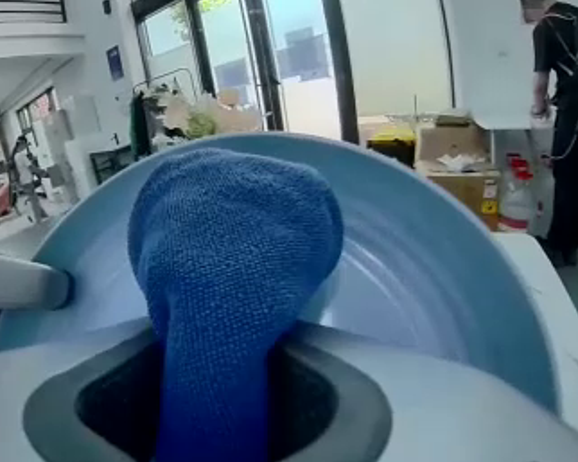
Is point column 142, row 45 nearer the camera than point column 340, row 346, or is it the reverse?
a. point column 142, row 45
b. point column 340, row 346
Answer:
b.
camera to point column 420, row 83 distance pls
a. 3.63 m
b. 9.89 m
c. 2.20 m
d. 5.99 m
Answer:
c.
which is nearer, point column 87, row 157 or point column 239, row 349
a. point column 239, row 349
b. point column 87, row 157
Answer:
a.
